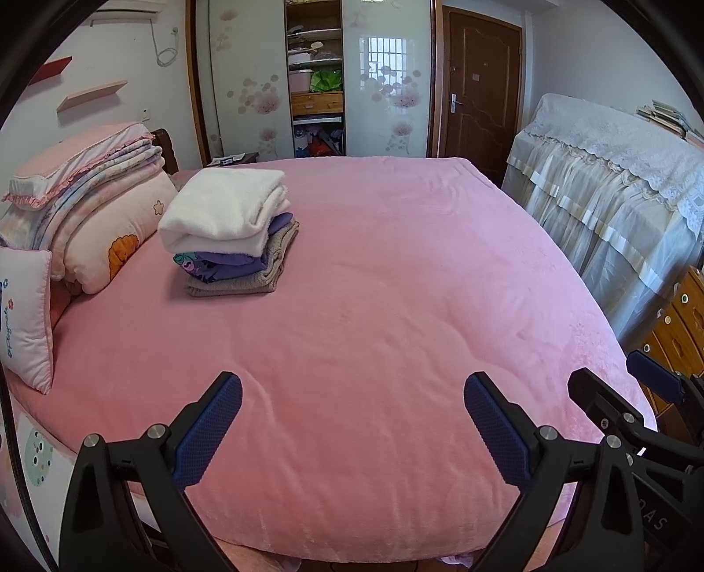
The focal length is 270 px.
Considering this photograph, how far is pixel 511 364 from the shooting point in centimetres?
40.8

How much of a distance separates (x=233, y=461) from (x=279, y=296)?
356mm

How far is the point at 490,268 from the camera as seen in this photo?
60.9 centimetres

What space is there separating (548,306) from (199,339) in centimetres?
76.8

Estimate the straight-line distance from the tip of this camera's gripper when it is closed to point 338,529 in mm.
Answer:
281

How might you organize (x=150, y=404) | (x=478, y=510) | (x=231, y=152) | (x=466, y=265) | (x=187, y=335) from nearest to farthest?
(x=478, y=510) < (x=150, y=404) < (x=187, y=335) < (x=466, y=265) < (x=231, y=152)

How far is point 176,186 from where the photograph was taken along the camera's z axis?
128.0 cm

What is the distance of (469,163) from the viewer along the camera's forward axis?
136.8cm

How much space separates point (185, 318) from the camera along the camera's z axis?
52.6 centimetres

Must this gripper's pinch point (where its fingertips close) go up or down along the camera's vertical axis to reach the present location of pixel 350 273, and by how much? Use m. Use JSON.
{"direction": "up", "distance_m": 0.093}

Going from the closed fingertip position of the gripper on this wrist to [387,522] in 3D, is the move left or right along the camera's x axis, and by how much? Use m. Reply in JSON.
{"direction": "right", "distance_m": 0.047}

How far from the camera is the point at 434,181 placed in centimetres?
109.8

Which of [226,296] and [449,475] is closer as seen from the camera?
[449,475]

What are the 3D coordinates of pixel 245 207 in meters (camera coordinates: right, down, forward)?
(-0.222, -0.191, 0.518)

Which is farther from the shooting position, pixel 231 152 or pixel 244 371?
pixel 231 152

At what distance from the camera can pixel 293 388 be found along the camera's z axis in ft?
1.336

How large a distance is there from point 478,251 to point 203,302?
0.710 m

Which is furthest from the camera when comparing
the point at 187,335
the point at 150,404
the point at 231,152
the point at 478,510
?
the point at 231,152

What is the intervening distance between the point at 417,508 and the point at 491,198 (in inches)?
42.45

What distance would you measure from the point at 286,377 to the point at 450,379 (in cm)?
26.6

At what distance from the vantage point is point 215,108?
1.754 m

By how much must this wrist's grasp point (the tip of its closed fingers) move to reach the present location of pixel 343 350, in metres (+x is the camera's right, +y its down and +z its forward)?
(-0.012, 0.054, 0.329)

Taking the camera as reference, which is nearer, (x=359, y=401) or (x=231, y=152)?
(x=359, y=401)

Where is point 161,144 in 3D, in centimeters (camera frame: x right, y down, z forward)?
(-132.6, -108.5, 131.9)

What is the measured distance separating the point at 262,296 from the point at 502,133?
10.196 ft

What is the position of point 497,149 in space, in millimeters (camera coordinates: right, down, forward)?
(1662, -1680, 2386)

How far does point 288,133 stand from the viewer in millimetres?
1965
